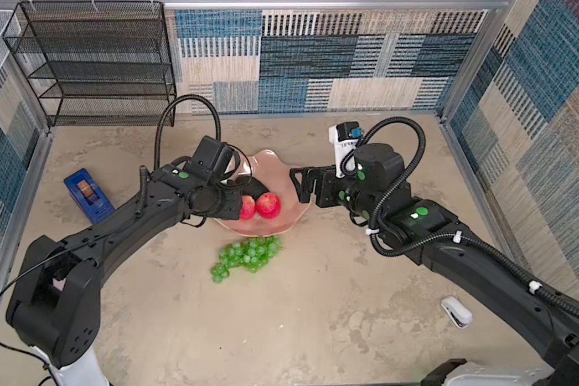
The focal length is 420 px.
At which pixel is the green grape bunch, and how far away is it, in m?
(251, 253), 0.900 m
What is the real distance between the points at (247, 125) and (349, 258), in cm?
47.1
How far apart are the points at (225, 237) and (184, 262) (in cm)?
10.9
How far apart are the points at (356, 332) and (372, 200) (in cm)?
35.8
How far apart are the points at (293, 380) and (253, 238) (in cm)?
28.4
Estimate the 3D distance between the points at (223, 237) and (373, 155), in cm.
45.8
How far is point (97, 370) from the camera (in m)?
0.607
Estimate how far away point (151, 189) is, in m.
0.608
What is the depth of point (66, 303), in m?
0.458
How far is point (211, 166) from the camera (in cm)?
69.2
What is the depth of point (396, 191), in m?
0.590
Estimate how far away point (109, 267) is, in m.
0.512
